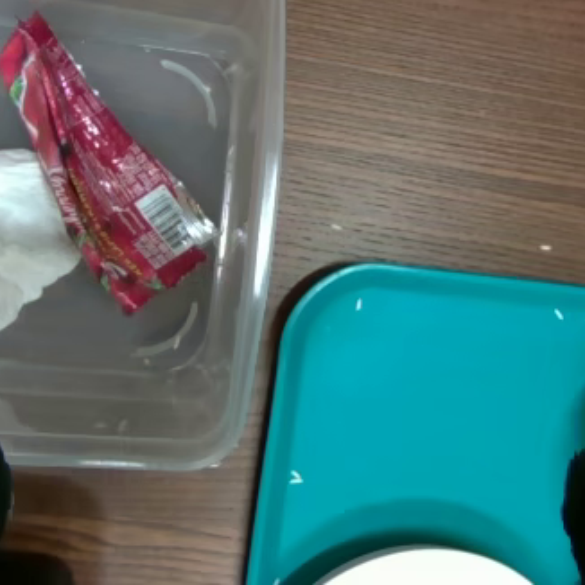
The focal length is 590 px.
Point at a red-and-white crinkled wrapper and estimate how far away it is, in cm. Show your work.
Pixel: (140, 232)
Edges: (0, 56), (178, 279)
Span in pixels = √((178 − 0)² + (279 − 56)²) = 285 px
Physical span ≈ 13.2 cm
Distance from the camera = focal length × physical span ÷ span in pixels = 590 × 13.2 ÷ 285 = 27.3 cm
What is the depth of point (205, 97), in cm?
29.6
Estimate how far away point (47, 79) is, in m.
0.259
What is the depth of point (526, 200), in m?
0.323
